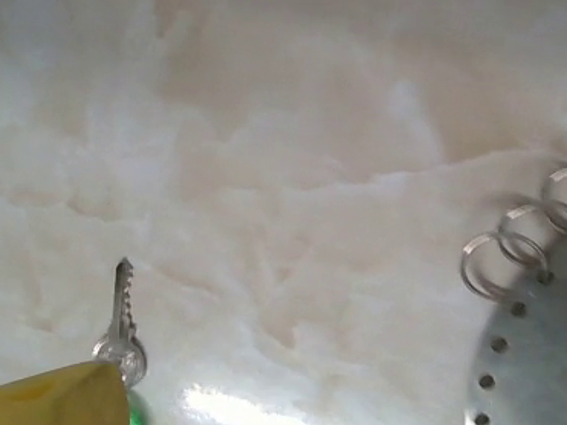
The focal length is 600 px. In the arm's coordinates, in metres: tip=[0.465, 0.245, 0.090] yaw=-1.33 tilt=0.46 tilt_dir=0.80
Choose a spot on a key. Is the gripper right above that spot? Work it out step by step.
Key: pixel (116, 347)
Going straight down, the gripper lands at: (445, 271)
Error right in the picture ≈ -0.108 m
Error up in the picture ≈ -0.032 m
Picture right, in the arm's axes = (cos(yaw), sin(yaw)) = (cos(-1.33), sin(-1.33)) = (0.238, -0.971)
Picture up, in the arm's axes = (-sin(yaw), cos(yaw)) = (0.971, 0.238)
Move = error right × picture right + error up × picture up = -0.108 × (0.238, -0.971) + (-0.032) × (0.971, 0.238) = (-0.057, 0.097) m
New position = tip + move = (0.465, 0.245) + (-0.057, 0.097) = (0.408, 0.342) m
Distance to move = √((-0.057)² + 0.097²) = 0.113 m
Lined up (within 0.02 m)? 0.113 ≥ 0.02, so no
